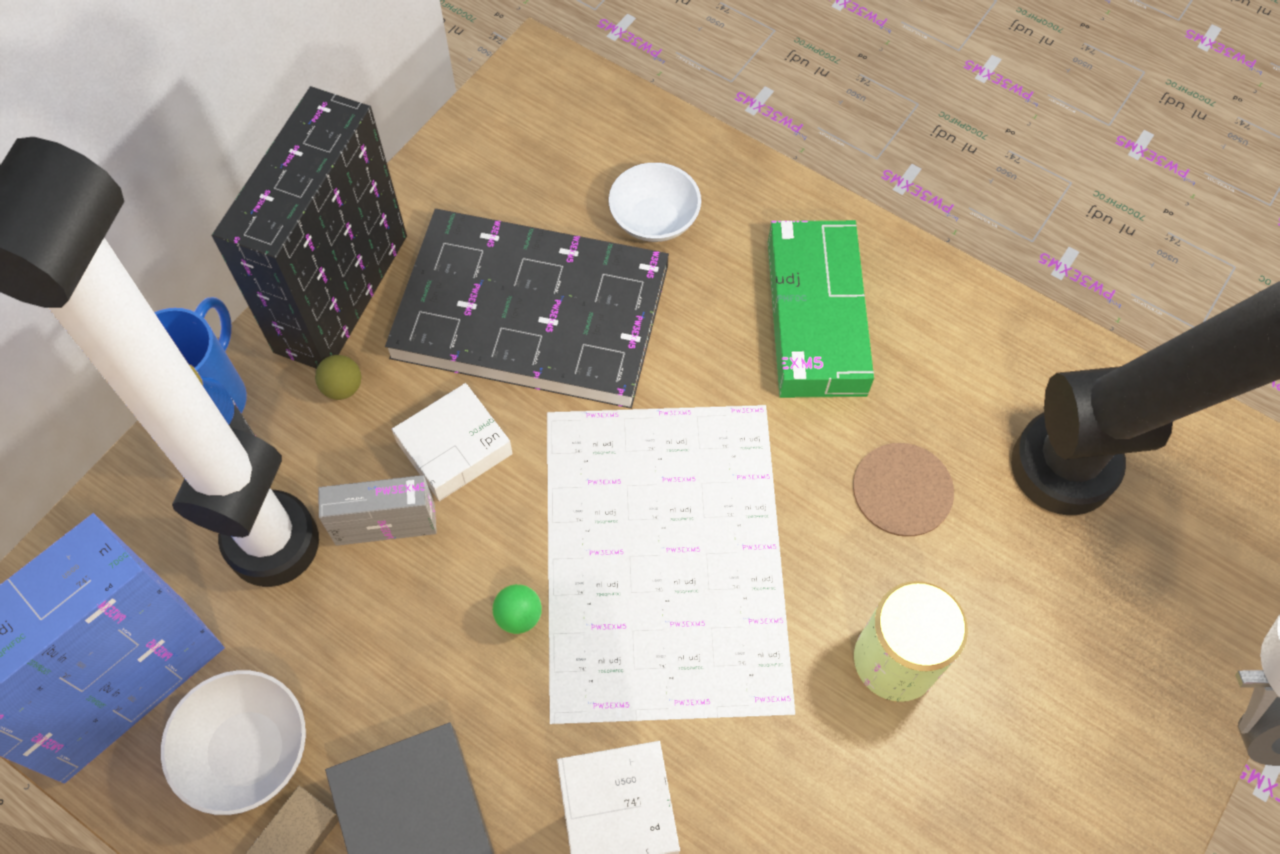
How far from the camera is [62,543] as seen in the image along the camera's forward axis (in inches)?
35.61

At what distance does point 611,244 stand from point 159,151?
1.507 feet

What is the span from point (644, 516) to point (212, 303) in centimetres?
44.2

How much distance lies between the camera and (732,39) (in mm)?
2578

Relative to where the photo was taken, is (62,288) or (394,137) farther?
(394,137)

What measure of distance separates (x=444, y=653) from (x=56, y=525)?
381 mm

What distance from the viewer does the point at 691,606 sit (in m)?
1.101

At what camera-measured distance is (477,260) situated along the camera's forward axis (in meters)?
1.230

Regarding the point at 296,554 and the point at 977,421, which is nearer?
the point at 296,554

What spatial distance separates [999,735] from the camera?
1054mm

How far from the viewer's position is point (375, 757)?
1006 mm

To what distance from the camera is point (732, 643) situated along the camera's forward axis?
3.567ft

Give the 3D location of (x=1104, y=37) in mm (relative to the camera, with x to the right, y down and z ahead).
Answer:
(973, -816, 2590)

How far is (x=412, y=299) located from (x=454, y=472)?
0.638 feet

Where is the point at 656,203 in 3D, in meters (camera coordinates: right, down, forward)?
(0.017, -0.233, 1.287)

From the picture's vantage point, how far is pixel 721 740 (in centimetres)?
105.0
